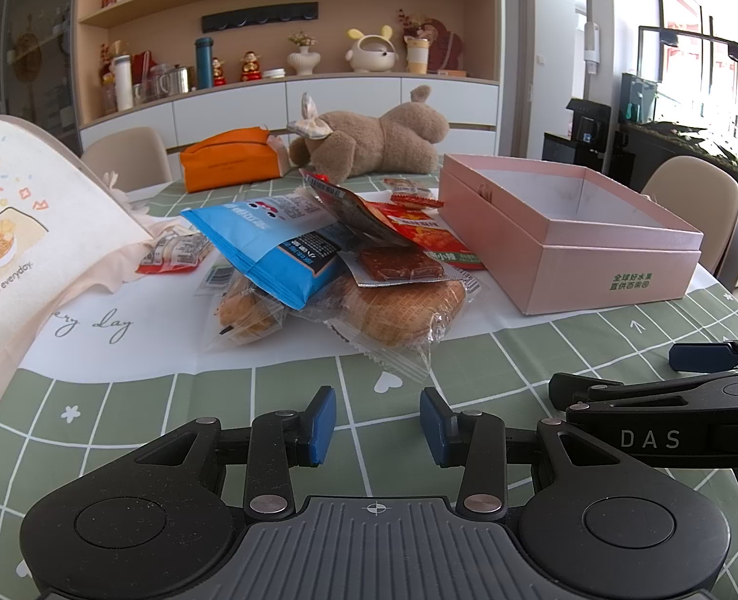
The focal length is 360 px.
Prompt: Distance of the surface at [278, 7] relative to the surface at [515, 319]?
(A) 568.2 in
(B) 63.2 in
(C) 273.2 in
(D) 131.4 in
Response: B

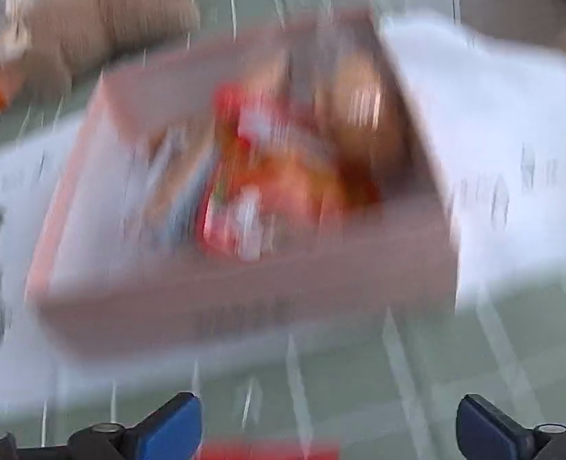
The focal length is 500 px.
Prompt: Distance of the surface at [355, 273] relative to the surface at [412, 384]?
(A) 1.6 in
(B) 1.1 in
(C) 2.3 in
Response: C

